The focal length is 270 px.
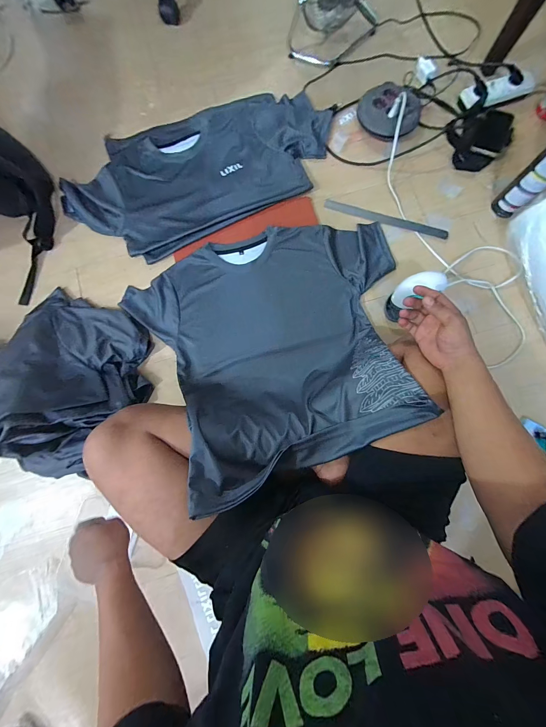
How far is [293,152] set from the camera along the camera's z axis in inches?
28.41

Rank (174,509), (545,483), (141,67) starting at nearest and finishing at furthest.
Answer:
(545,483)
(174,509)
(141,67)

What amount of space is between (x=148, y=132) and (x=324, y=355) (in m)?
0.82

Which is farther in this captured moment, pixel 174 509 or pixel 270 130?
pixel 270 130

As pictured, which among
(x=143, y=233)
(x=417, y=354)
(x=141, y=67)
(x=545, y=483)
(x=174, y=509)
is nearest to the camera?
(x=545, y=483)

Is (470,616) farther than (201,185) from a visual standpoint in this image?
No

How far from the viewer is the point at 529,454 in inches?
13.61

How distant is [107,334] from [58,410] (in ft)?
0.62

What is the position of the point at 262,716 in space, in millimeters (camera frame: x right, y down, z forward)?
(-7, 234, 184)

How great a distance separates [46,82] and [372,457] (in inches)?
53.97

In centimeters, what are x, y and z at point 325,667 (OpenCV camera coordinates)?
(4.0, 23.0, 20.8)

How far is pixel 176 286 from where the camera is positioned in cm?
67.8

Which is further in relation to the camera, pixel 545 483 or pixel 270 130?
pixel 270 130

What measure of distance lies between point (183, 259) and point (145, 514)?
0.57 metres

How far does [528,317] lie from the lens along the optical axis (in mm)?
658

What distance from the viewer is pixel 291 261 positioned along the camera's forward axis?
68.1 cm

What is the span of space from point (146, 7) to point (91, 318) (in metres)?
1.02

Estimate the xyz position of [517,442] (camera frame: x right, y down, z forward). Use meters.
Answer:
(0.324, 0.104, 0.358)

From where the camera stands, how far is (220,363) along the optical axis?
0.65 meters

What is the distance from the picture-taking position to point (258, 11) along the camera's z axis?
2.722ft

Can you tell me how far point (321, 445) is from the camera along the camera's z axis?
49.7 cm

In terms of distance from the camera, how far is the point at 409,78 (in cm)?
73.3

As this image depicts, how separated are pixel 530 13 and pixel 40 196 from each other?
1.29 m
